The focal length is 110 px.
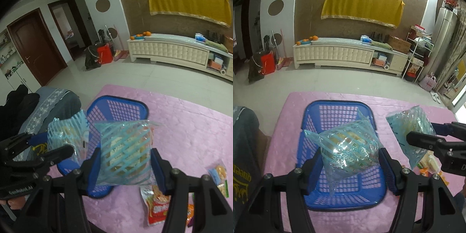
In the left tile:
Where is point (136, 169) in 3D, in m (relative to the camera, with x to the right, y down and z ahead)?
(0.019, 0.051, 0.095)

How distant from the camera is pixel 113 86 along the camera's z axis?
579 mm

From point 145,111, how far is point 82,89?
1.42 metres

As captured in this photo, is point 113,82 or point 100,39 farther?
point 100,39

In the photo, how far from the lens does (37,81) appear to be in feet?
6.27

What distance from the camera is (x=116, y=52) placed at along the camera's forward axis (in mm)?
1781

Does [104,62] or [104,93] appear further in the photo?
[104,62]

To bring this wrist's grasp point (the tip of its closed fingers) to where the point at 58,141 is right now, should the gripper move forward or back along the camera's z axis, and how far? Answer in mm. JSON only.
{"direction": "forward", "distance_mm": 27}

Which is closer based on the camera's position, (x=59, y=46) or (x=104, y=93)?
(x=104, y=93)

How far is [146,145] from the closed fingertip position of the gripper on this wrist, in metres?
0.03

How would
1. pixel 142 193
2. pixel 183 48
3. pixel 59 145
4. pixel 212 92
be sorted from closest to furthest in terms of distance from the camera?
pixel 59 145, pixel 142 193, pixel 212 92, pixel 183 48

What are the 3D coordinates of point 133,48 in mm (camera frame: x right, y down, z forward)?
(221, -1017, 1395)

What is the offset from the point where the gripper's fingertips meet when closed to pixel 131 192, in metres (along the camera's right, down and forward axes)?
(0.028, 0.182, 0.138)

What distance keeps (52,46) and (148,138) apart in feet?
9.89

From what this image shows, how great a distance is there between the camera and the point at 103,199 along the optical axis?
10.63 inches

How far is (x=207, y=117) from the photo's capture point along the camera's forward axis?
0.32 m

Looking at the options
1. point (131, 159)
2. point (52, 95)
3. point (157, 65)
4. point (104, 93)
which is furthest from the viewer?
point (157, 65)

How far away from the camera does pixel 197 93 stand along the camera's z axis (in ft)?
3.02

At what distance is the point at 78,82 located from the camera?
1.67 meters

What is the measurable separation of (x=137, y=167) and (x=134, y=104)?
22.3cm

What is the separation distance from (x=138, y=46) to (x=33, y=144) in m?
1.64

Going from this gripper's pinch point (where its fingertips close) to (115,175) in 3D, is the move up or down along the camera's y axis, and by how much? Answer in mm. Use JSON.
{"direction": "down", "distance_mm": 19}

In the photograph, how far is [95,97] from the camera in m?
0.57

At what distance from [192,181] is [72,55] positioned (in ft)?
10.76

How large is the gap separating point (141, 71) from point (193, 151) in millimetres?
1318

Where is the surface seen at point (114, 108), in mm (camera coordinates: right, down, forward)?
(-8, -25, 367)

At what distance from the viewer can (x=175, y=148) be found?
0.31 metres
